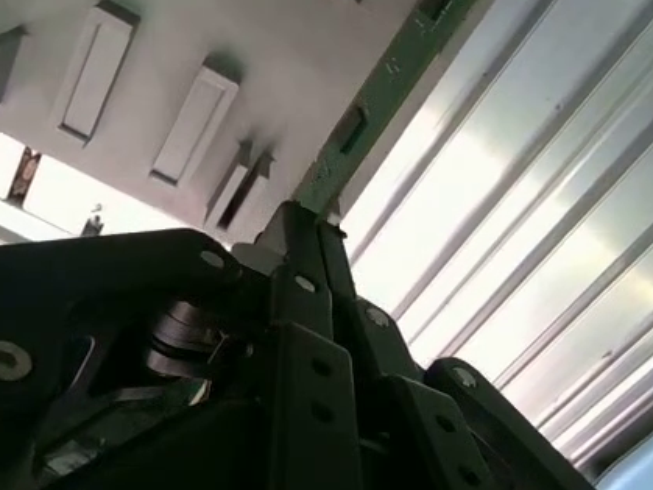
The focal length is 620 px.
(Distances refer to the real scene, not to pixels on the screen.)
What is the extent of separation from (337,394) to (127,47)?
0.203 meters

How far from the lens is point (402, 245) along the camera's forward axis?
31.5 centimetres

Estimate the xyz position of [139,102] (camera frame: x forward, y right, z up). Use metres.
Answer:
(0.265, -0.081, 0.062)

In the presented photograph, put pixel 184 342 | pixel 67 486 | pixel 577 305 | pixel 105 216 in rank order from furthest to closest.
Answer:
1. pixel 577 305
2. pixel 105 216
3. pixel 184 342
4. pixel 67 486

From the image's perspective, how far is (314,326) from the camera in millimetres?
112

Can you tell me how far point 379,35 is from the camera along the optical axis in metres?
0.258

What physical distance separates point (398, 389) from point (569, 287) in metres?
0.255

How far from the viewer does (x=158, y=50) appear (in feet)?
0.837

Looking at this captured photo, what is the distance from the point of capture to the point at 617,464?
360mm

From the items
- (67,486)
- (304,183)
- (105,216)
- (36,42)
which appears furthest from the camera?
(105,216)

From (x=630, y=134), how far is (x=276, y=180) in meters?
0.160

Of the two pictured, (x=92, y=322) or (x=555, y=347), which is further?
(x=555, y=347)

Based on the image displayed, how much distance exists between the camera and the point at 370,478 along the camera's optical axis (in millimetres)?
89

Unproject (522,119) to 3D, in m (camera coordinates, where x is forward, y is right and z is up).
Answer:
(0.287, 0.086, 0.055)

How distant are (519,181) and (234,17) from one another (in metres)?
0.150

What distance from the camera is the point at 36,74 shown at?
0.256 m

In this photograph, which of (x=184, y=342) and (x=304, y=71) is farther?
(x=304, y=71)

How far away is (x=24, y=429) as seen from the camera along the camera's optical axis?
6.7 cm

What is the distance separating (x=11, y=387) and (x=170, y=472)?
0.021m

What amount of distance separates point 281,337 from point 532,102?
8.81 inches

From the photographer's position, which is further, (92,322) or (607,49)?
(607,49)

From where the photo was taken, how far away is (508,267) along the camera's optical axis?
1.063ft

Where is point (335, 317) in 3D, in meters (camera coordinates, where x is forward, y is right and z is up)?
(0.133, 0.002, -0.016)
